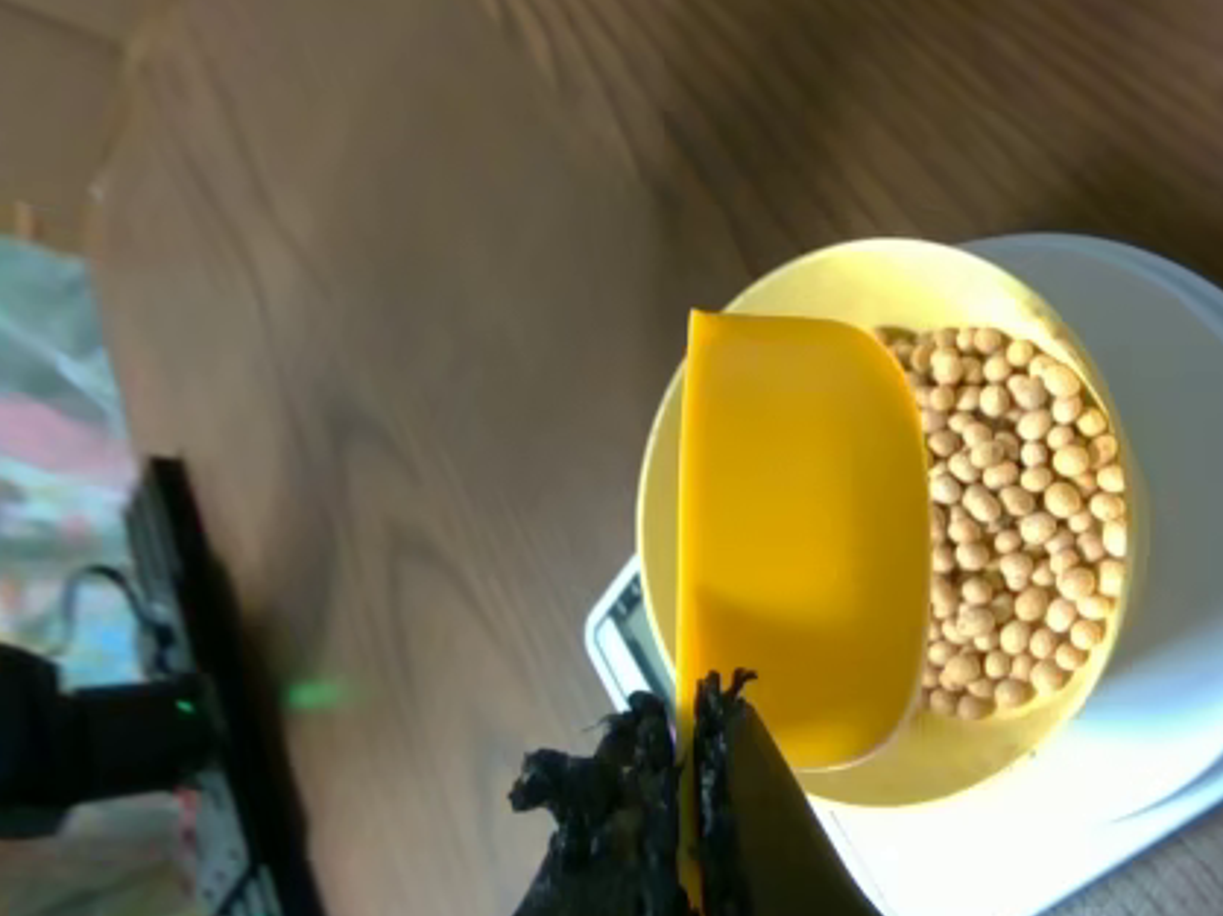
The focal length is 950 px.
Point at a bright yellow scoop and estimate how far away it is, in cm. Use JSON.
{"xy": [803, 510], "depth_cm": 11.6}
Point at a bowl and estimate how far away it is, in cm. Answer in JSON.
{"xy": [876, 285], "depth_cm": 21.4}
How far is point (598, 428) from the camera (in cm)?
37.4
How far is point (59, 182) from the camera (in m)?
0.84
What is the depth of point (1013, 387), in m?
0.21
